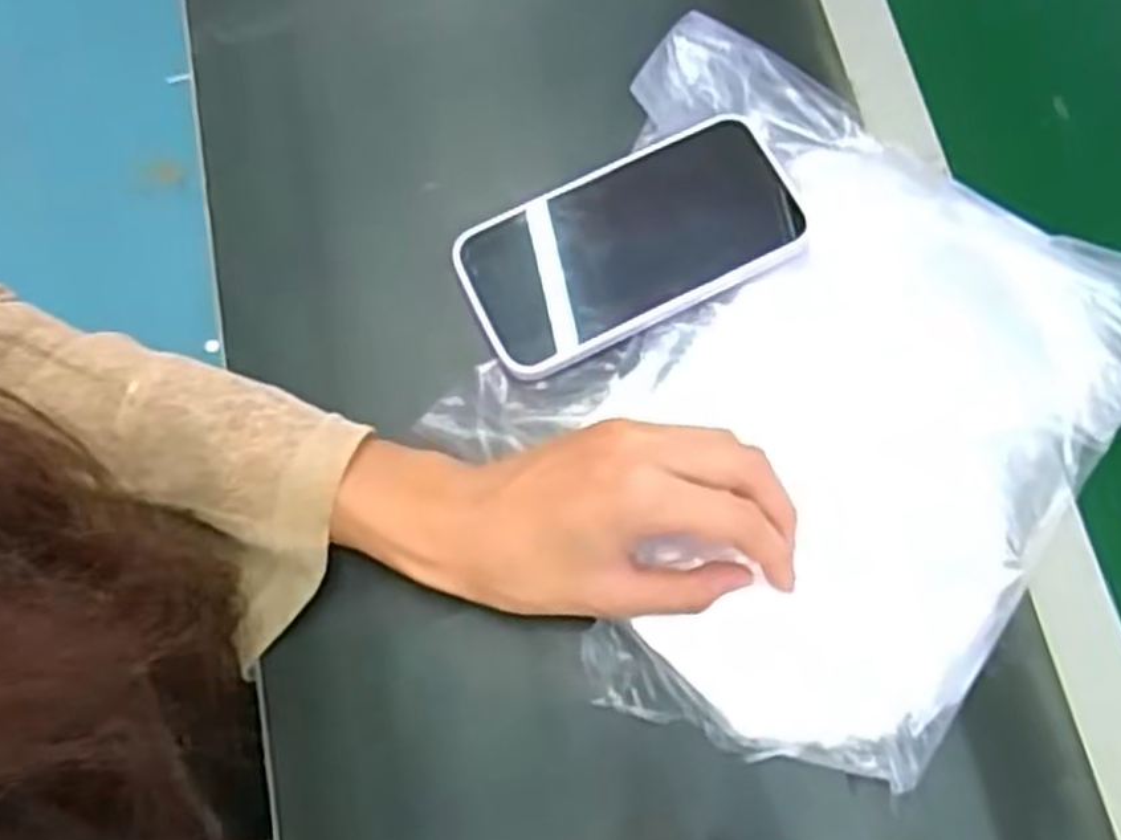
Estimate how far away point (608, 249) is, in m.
0.452
